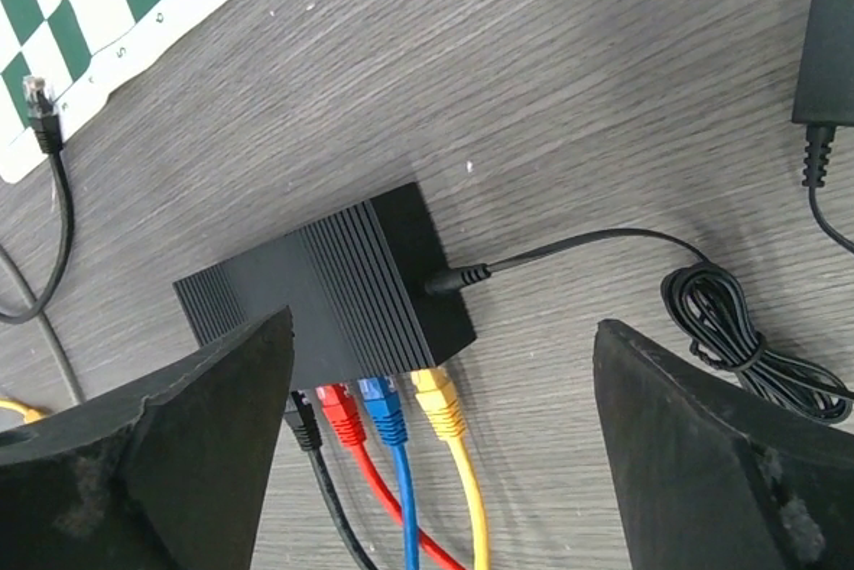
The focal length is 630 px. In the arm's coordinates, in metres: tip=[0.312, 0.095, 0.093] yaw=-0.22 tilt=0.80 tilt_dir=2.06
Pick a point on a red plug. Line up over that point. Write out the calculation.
Red plug: at (340, 408)
Where the gripper would land: (564, 253)
Gap right in the picture ≈ -0.096 m
Gap up in the picture ≈ -0.085 m
Picture right, in the arm's axes = (cos(yaw), sin(yaw)) = (cos(-0.22), sin(-0.22)) = (0.976, -0.218)
Picture up, in the arm's axes = (-sin(yaw), cos(yaw)) = (0.218, 0.976)
Move = gap right × picture right + gap up × picture up = -0.096 × (0.976, -0.218) + (-0.085) × (0.218, 0.976) = (-0.112, -0.062) m
New position = tip + move = (0.312, 0.095) + (-0.112, -0.062) = (0.200, 0.033) m
Distance to move = √((-0.112)² + (-0.062)²) = 0.128 m
Already lined up (within 0.02 m)? 0.128 ≥ 0.02, so no
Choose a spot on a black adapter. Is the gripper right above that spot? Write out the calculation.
Black adapter: at (344, 269)
Where the gripper would land: (564, 253)
Gap right in the picture ≈ -0.078 m
Gap up in the picture ≈ -0.014 m
Picture right, in the arm's axes = (cos(yaw), sin(yaw)) = (cos(-0.22), sin(-0.22)) = (0.976, -0.218)
Picture up, in the arm's axes = (-sin(yaw), cos(yaw)) = (0.218, 0.976)
Move = gap right × picture right + gap up × picture up = -0.078 × (0.976, -0.218) + (-0.014) × (0.218, 0.976) = (-0.079, 0.003) m
New position = tip + move = (0.312, 0.095) + (-0.079, 0.003) = (0.233, 0.098) m
Distance to move = √((-0.079)² + 0.003²) = 0.079 m
Lined up (within 0.02 m)? 0.079 ≥ 0.02, so no
